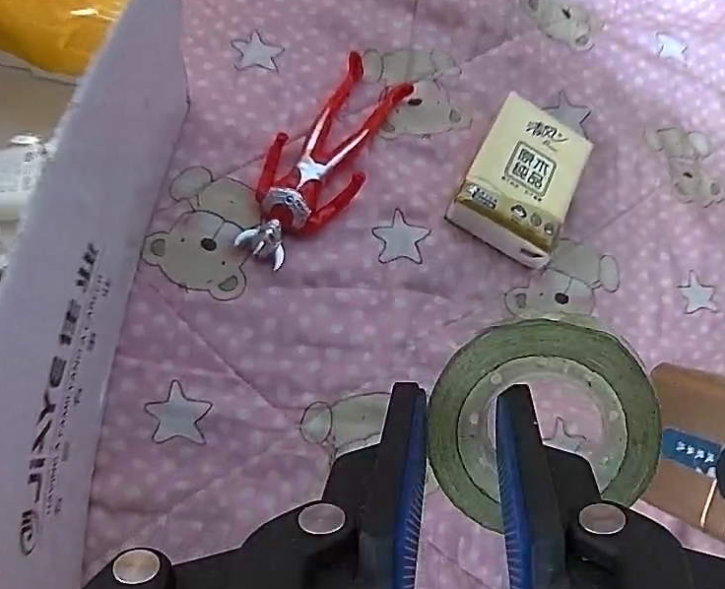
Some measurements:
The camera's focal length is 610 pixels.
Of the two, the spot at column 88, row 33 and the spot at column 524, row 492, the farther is the spot at column 88, row 33.
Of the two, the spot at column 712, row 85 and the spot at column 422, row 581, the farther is the spot at column 712, row 85.
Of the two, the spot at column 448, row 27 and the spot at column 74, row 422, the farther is the spot at column 448, row 27.
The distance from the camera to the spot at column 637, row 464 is 131 millimeters.
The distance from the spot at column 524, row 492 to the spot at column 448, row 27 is 296 millimeters.
